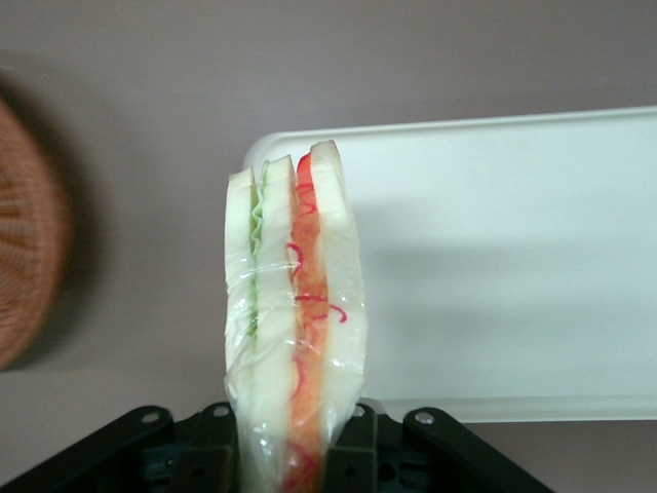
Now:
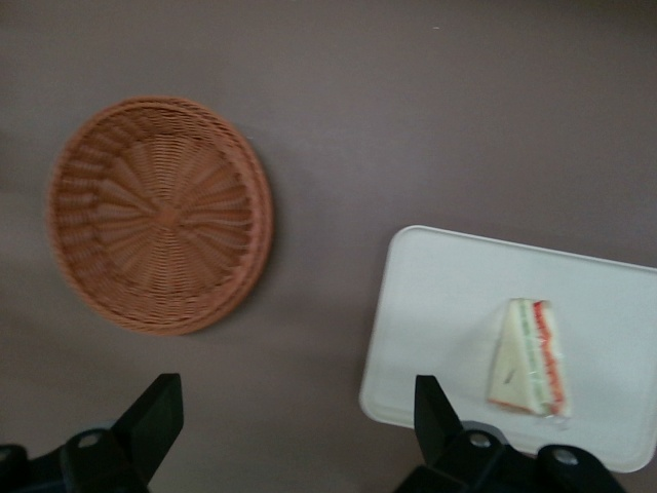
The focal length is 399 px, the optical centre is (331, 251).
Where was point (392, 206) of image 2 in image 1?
[235, 120]
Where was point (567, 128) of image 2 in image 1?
out of view
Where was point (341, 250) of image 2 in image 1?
[183, 204]
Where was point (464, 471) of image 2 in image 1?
on the gripper
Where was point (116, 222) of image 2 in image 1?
out of view
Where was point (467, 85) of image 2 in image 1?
out of view
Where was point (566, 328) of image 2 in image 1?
[535, 236]
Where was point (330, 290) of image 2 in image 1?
[185, 265]
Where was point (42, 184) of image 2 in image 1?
out of view
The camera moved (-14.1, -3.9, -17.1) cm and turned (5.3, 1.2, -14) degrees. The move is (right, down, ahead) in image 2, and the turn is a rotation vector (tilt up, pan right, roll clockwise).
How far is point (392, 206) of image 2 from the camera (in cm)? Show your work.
Match in image 1: (235, 120)
Lens distortion: small
Without the rotation = (235, 120) rotated by (-5.3, -1.2, 14) degrees = (258, 139)
Shift in x = 258 - 392 = -134 px
Pixels from centre = 258 - 331 = -73 px
Depth = (focal length * move right - pixels from centre * move ahead) / shift = (399 * (-14.1) - (-73) * (-17.1)) / (-134) = (-5625.9 - 1248.3) / (-134) = -6874.2 / (-134) = 51.3 cm
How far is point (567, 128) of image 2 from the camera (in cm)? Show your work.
Match in image 1: out of view, so can't triangulate
Depth by eye: about 48.8 cm
